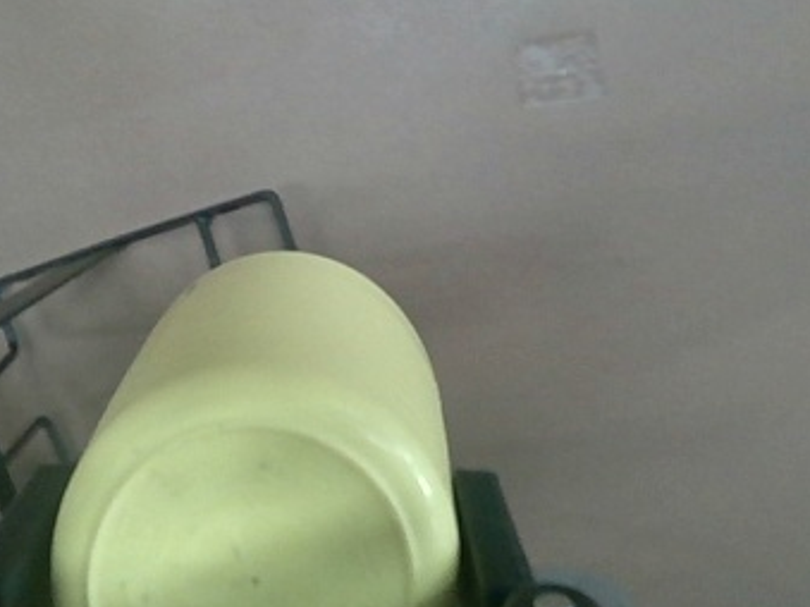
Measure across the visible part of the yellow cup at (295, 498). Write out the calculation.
Physical size ≈ 5.3 cm
Edge pixels: (63, 498), (452, 498)
Size in pixels = 452 − 63 = 389 px
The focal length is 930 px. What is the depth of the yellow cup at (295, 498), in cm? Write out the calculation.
Distance = focal length × physical size / size in pixels = 930 × 5.3 / 389 = 12.7 cm
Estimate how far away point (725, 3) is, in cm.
31.5
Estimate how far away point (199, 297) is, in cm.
17.5
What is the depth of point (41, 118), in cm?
32.7
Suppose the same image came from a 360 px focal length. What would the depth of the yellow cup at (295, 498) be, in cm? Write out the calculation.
Distance = focal length × physical size / size in pixels = 360 × 5.3 / 389 = 4.9 cm
